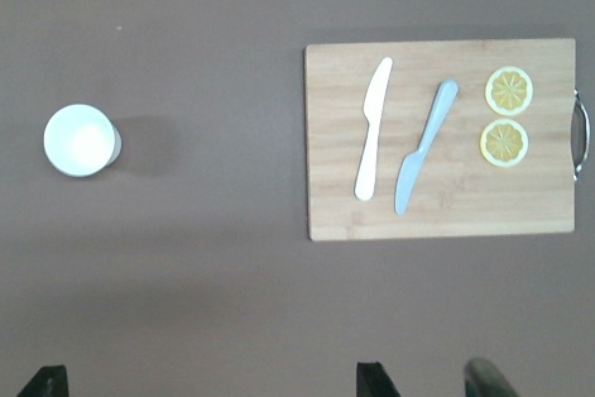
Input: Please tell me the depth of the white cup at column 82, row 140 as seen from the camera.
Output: It's 52.8 cm away.
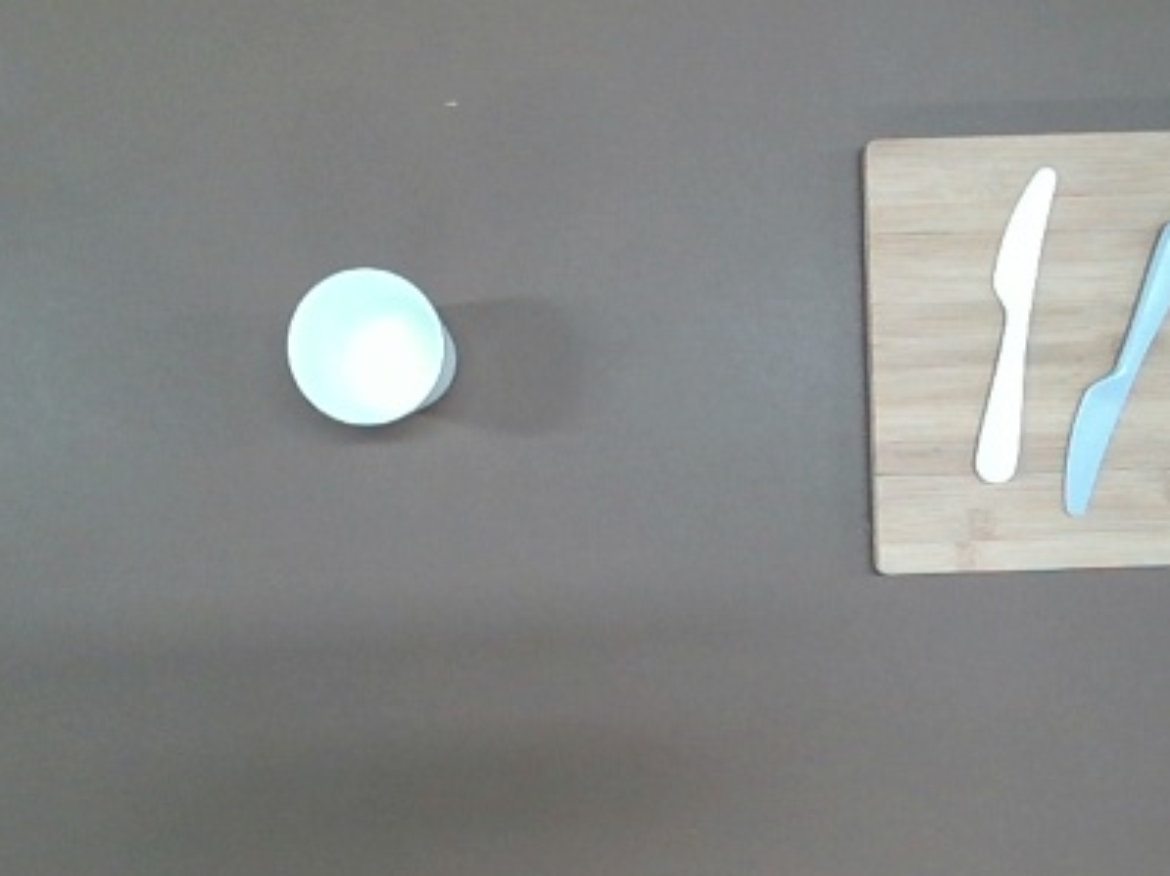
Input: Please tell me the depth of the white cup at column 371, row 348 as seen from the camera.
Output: It's 55.7 cm away.
